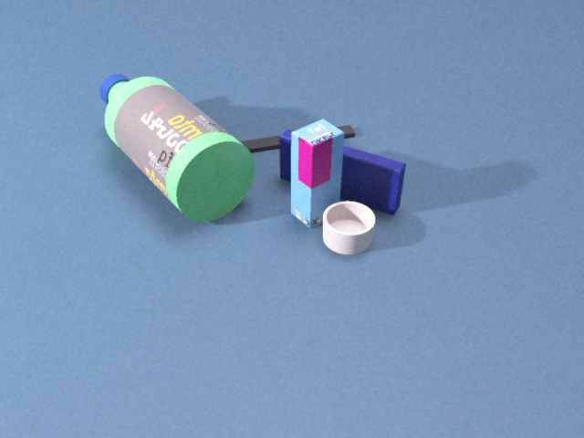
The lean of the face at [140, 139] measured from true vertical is 30 deg.
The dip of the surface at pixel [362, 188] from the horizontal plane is 90 deg.
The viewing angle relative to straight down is 49 deg.
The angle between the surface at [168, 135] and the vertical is 60 deg.
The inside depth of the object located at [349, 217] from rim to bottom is 1.5 centimeters.
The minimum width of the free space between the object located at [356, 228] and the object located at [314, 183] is 0.6 centimeters.
